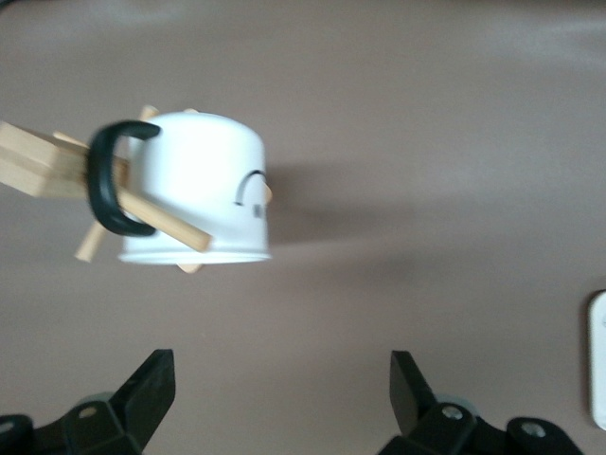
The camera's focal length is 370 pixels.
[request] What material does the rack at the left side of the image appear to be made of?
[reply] Light-coloured wood
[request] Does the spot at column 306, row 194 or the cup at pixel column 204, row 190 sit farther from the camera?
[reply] It's the spot at column 306, row 194.
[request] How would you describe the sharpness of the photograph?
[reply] The photograph is somewhat soft and lacks fine detail.
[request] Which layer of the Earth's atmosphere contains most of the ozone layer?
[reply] The stratosphere
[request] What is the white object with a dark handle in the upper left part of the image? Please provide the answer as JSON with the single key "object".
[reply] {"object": "mug"}
